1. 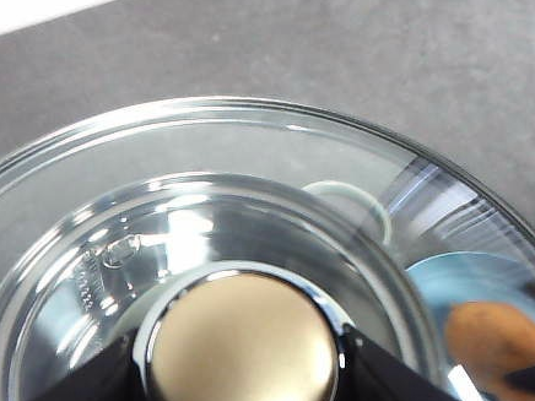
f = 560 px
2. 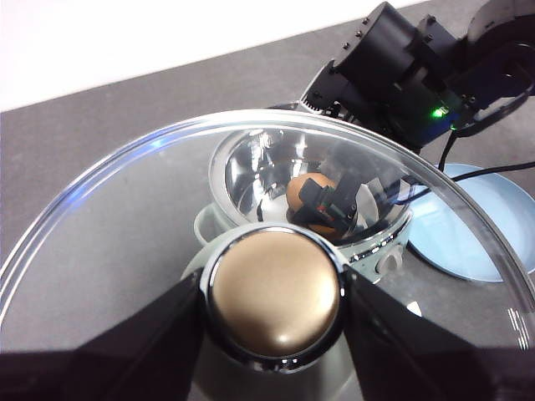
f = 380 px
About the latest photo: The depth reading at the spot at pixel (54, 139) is 26.7 inches.
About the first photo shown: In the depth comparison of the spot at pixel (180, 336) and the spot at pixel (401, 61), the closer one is the spot at pixel (180, 336).
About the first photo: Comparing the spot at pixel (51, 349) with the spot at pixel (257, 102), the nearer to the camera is the spot at pixel (51, 349).
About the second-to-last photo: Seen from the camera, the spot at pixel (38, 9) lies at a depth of 26.0 inches.
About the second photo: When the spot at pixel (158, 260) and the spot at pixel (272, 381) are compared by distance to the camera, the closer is the spot at pixel (272, 381).
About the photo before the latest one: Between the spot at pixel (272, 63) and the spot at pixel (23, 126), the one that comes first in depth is the spot at pixel (23, 126).
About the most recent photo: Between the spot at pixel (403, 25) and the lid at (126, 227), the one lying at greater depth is the lid at (126, 227).
